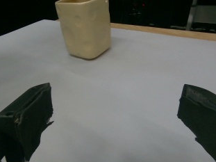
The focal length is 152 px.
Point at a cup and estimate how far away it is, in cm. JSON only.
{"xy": [85, 28], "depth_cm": 27.1}
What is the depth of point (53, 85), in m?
0.263
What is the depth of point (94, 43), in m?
0.294
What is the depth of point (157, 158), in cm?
15.0
